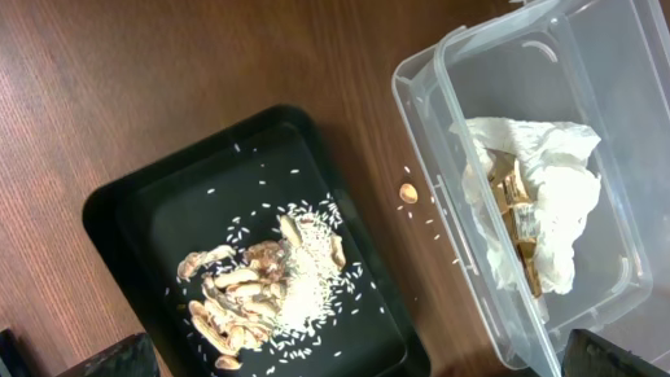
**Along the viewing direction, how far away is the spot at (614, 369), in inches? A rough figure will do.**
About 3 inches

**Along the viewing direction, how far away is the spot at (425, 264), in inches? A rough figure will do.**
About 16 inches

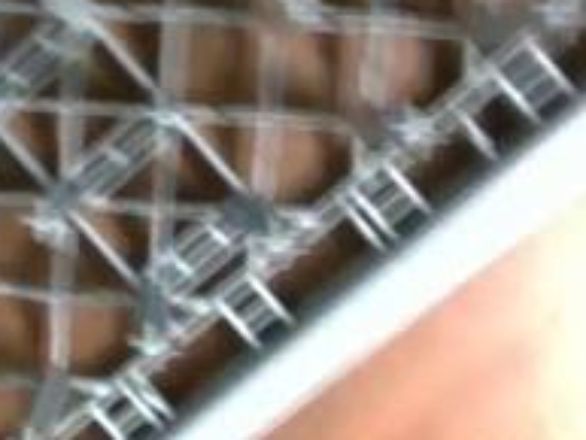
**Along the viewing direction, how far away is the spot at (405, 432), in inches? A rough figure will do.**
About 17 inches

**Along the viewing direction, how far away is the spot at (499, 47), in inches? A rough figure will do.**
About 16 inches

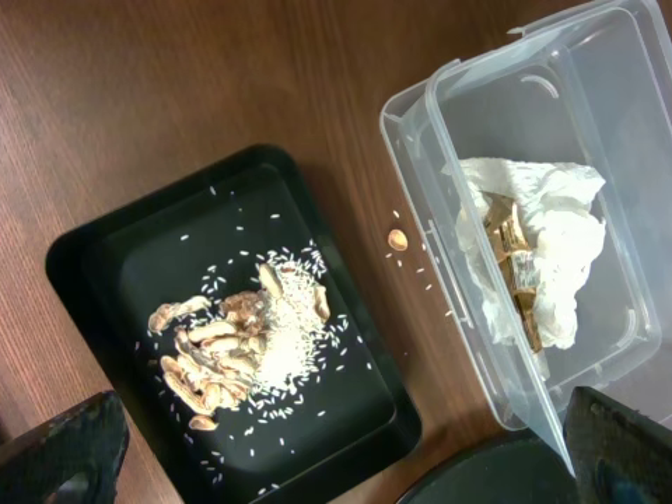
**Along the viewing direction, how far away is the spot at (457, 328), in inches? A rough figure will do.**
About 16 inches

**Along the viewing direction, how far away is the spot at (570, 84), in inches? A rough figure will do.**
About 16 inches

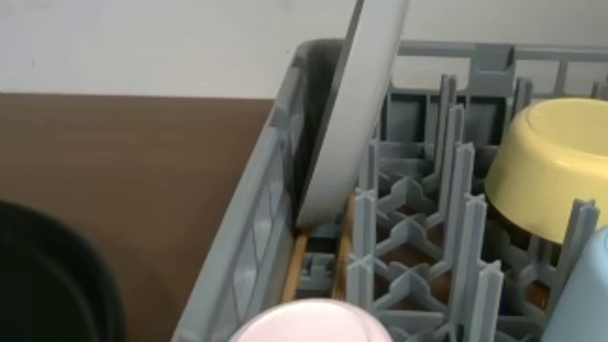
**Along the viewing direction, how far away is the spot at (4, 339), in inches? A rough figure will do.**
About 14 inches

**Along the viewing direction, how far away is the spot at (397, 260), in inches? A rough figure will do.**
About 15 inches

